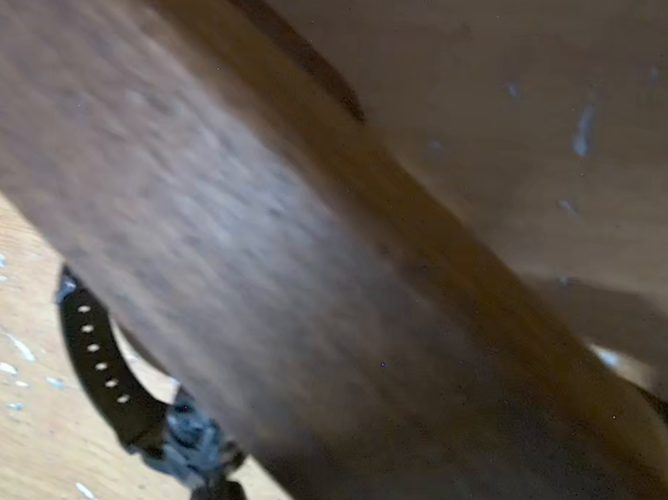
### pixel (222, 266) vs pixel (642, 93), which is further away
pixel (642, 93)

### Distance from camera to pixel (578, 119): does it exceed 7 in? Yes or no?
no

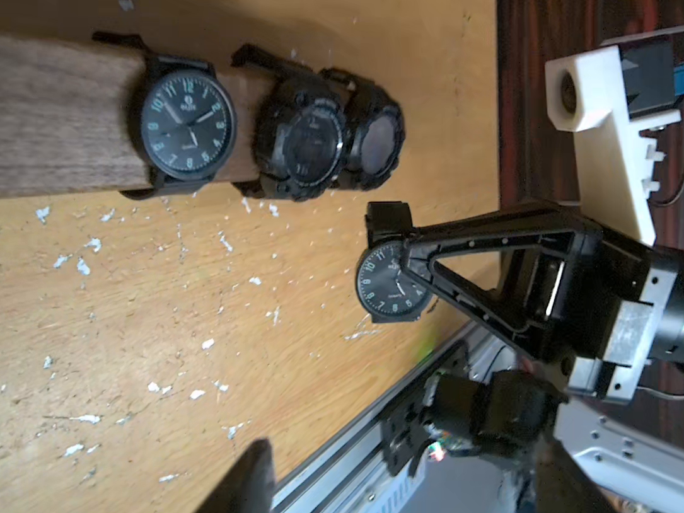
### pixel (91, 294) vs pixel (678, 91), which is further away
pixel (91, 294)

### Distance from camera to pixel (520, 72): does it exceed 10 in? Yes or no?
yes

